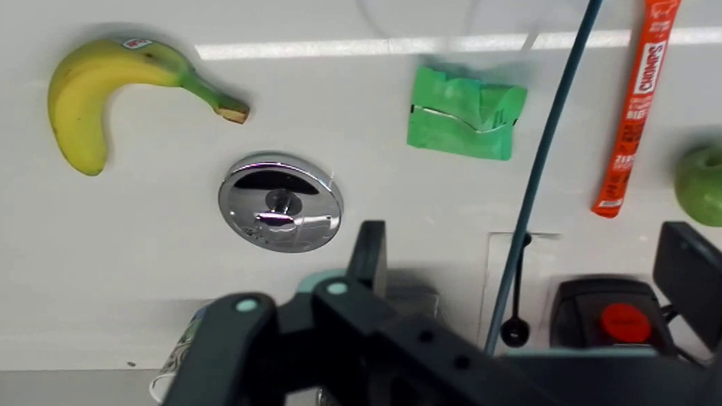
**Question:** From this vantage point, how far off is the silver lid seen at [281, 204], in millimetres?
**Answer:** 519 mm

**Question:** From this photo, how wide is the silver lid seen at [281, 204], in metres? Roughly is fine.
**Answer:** 0.13 m

